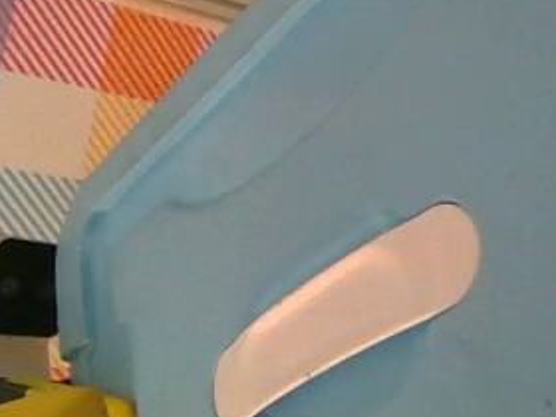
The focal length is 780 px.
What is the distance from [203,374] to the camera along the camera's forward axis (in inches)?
10.77

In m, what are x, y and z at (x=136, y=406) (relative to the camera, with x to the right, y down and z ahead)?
(-0.050, 0.071, 0.303)

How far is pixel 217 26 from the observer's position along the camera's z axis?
0.819 metres

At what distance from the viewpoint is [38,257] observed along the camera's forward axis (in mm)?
366

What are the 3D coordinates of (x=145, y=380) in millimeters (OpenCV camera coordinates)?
(-46, 62, 301)

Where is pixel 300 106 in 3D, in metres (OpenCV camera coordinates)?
(0.008, -0.033, 0.251)

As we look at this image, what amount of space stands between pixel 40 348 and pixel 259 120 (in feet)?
0.542

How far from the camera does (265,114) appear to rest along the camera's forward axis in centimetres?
26.6

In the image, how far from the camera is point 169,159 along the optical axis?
0.315m

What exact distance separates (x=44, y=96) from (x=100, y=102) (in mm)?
50

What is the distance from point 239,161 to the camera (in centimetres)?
27.7

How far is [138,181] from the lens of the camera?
331mm

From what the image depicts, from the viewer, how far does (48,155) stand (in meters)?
0.764

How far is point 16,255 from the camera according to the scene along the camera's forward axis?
1.188 feet
